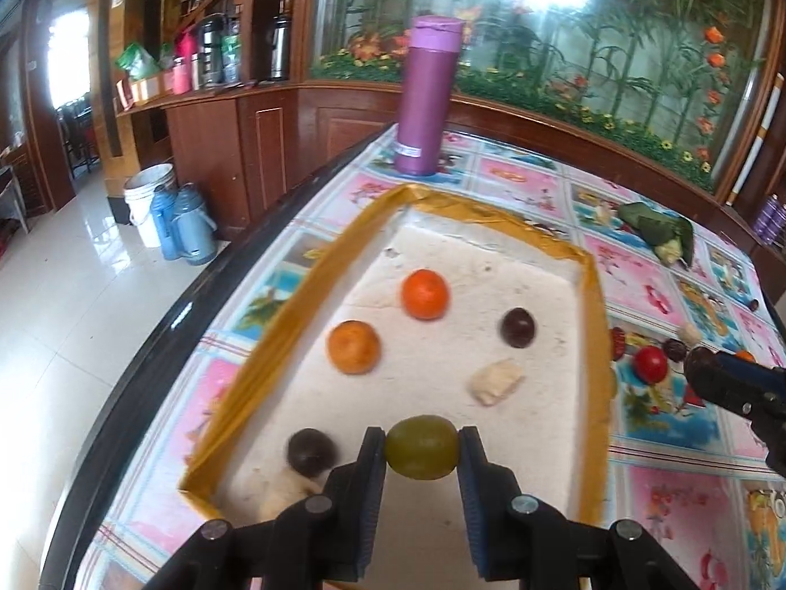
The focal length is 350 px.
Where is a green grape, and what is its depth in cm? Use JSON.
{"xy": [421, 455], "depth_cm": 10.7}
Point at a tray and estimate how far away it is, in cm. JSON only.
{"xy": [590, 319], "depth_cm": 24.6}
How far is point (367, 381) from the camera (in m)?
0.21
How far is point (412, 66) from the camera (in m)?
0.31
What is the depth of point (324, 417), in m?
0.19
